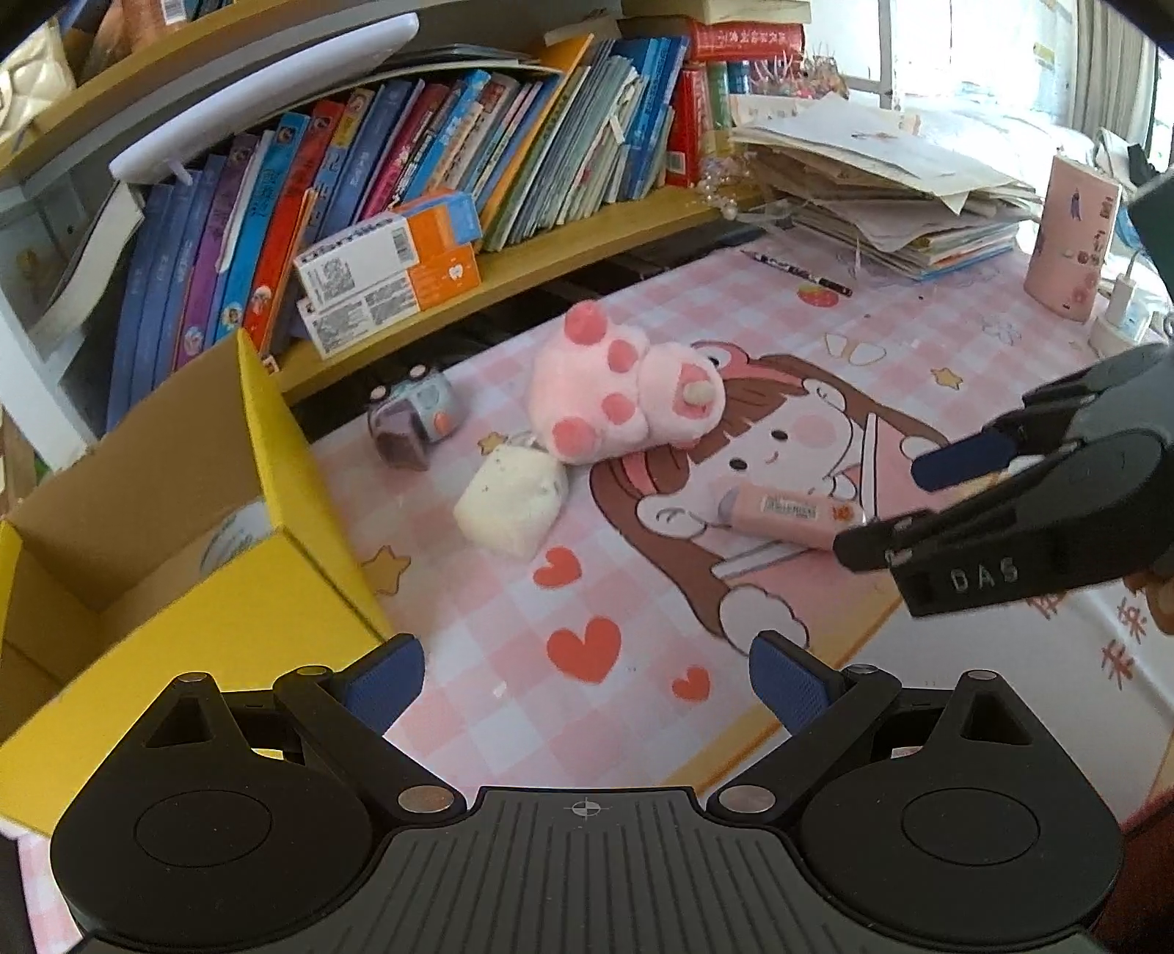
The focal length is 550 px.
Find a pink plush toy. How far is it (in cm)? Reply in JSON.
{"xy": [624, 389], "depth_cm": 27.6}
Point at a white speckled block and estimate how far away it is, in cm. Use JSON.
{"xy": [514, 499], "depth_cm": 27.7}
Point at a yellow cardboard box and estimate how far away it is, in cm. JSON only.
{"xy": [221, 631], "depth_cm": 15.7}
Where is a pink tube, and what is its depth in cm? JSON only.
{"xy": [792, 514], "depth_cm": 25.6}
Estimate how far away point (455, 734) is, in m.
0.23
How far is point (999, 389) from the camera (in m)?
0.32
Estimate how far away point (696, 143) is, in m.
0.50
